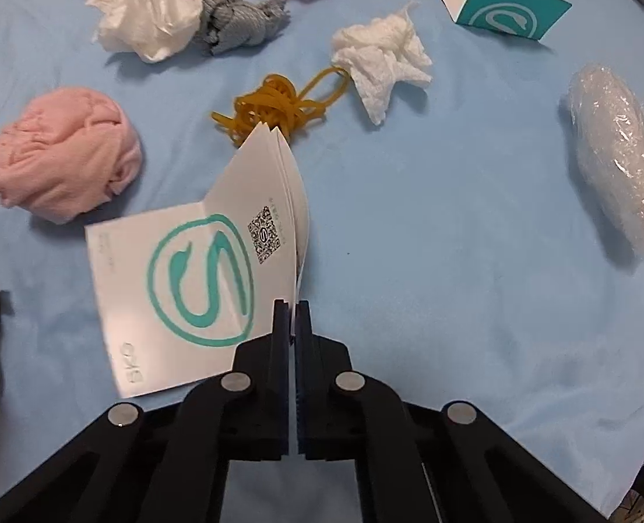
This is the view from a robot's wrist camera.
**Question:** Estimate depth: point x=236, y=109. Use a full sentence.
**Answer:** The estimated depth of point x=236, y=109 from the camera is 17.5 centimeters.

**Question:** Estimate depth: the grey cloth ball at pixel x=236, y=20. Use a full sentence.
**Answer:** The estimated depth of the grey cloth ball at pixel x=236, y=20 from the camera is 18.5 centimeters.

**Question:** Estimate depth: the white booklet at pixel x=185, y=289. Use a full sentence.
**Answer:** The estimated depth of the white booklet at pixel x=185, y=289 from the camera is 16.2 centimeters.

